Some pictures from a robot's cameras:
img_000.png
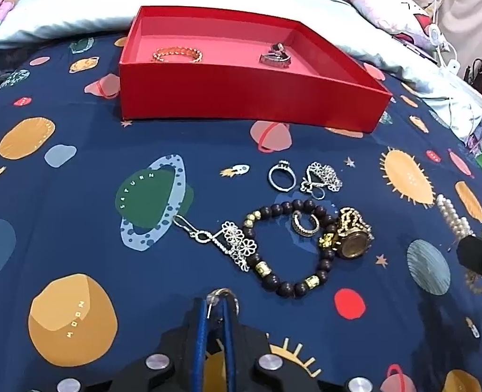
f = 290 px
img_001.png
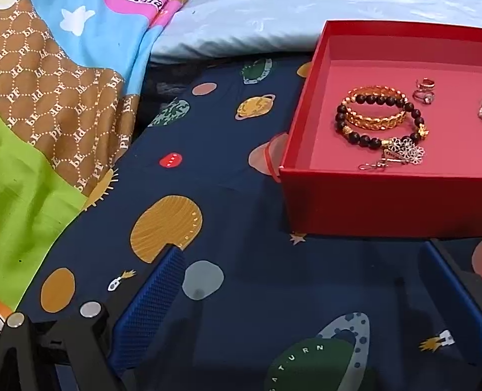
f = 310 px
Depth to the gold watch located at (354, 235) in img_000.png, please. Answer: It's 16.3 cm away.
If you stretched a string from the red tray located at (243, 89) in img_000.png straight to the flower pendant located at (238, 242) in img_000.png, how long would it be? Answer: About 12.3 cm apart.
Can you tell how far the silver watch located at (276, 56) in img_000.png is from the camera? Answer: Roughly 34.8 cm from the viewpoint.
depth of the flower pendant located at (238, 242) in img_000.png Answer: That's 15.6 cm.
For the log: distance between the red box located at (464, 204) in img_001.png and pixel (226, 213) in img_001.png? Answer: Roughly 13.9 cm.
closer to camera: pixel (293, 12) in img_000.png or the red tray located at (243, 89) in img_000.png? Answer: It looks like the red tray located at (243, 89) in img_000.png is nearer.
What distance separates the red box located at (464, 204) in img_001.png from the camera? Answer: That's 11.7 cm.
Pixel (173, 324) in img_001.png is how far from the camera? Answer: The depth is 15.1 cm.
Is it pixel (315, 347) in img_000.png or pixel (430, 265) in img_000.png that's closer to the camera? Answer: Pixel (315, 347) in img_000.png is the nearer one.
